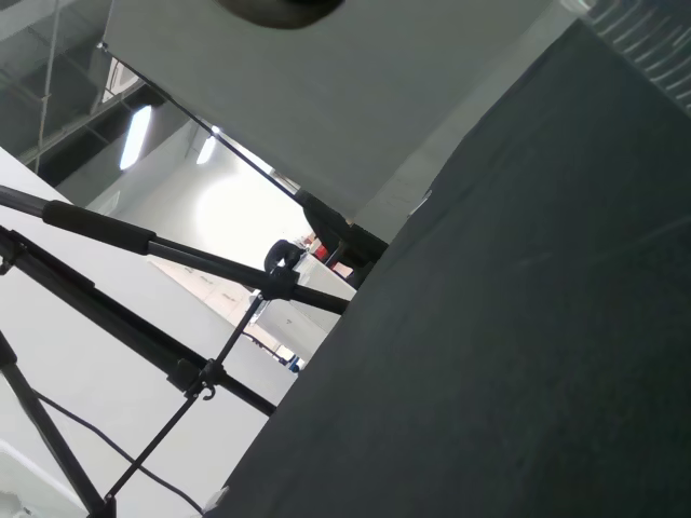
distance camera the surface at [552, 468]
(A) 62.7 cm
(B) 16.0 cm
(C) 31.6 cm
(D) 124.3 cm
(B)
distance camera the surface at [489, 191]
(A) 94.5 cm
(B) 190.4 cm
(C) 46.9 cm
(C)
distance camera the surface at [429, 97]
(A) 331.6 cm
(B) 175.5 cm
(B)
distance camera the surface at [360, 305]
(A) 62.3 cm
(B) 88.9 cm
(A)
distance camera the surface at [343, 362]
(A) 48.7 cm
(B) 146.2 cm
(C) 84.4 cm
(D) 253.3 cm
(A)
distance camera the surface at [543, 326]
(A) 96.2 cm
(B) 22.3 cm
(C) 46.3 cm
(B)
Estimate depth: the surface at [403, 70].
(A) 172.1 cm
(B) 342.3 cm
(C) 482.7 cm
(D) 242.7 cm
(A)
